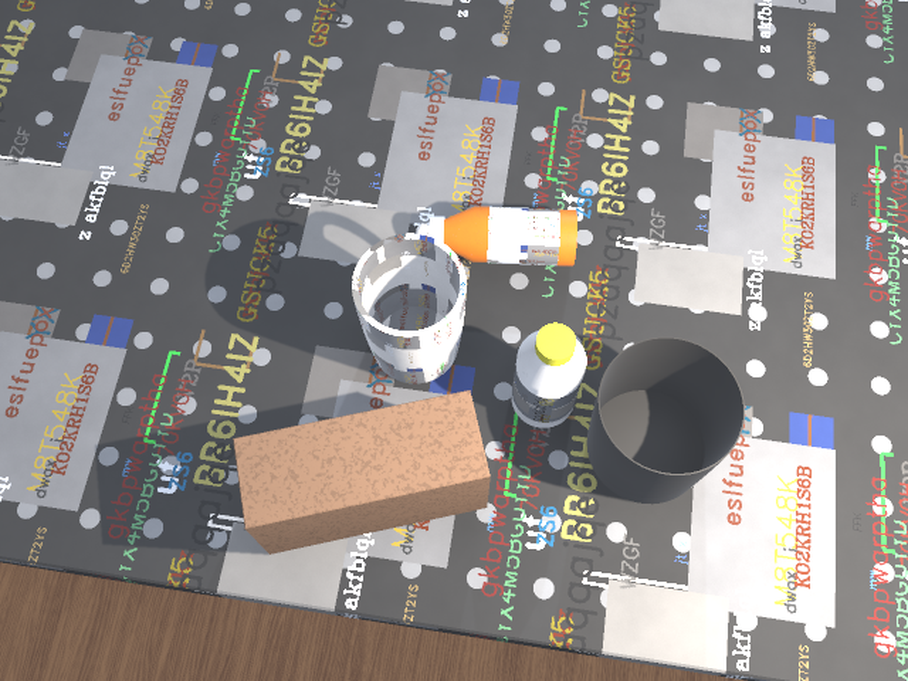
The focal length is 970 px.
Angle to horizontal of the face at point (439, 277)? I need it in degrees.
87
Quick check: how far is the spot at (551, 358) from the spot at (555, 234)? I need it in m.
0.168
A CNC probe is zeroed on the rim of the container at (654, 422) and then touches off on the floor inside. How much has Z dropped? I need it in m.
0.106
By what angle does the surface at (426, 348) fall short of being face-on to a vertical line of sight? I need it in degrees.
88
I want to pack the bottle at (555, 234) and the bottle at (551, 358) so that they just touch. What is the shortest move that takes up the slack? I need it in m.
0.092
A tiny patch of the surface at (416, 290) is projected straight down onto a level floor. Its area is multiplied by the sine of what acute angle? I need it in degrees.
4
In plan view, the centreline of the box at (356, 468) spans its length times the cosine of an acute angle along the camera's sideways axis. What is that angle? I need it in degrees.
12
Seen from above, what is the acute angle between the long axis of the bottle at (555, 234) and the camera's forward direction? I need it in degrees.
87
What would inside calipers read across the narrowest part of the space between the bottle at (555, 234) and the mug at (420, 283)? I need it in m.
0.016
